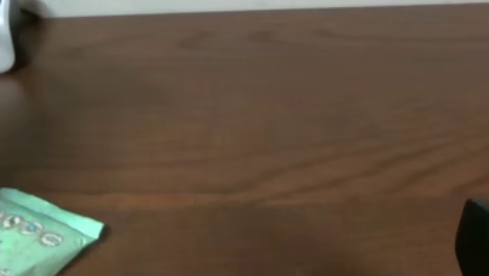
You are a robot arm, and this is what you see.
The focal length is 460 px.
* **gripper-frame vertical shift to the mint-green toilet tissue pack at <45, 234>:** 12.1 cm down.
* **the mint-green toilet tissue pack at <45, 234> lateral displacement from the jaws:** 10.3 cm to the left.
